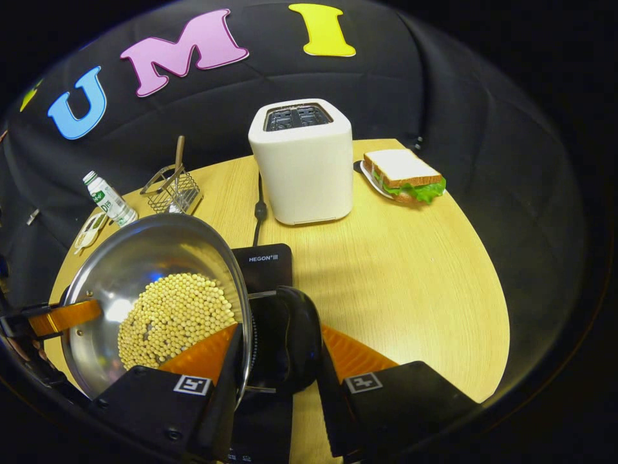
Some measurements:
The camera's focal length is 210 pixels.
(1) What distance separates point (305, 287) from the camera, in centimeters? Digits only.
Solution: 24.6
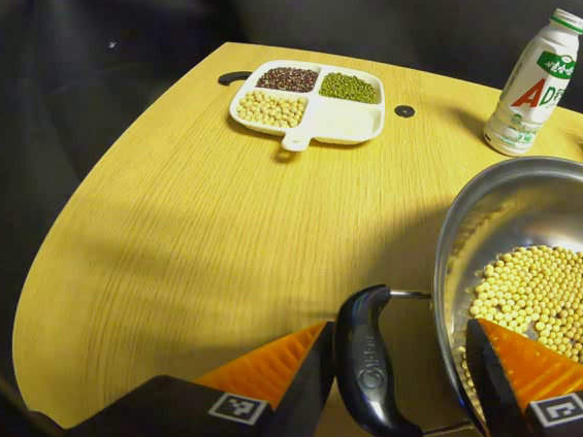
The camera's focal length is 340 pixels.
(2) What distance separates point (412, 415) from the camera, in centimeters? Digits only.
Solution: 14.8
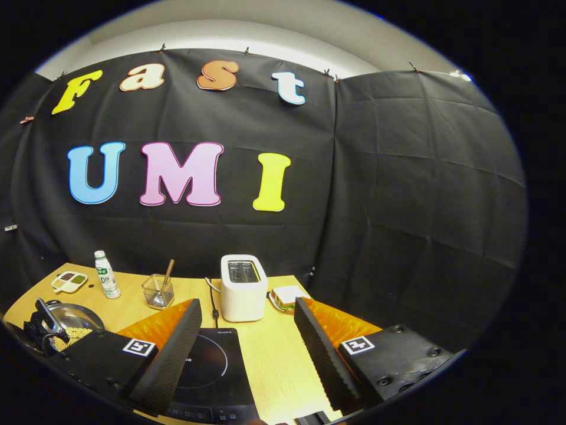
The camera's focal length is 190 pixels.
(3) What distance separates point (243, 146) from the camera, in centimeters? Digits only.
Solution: 82.4
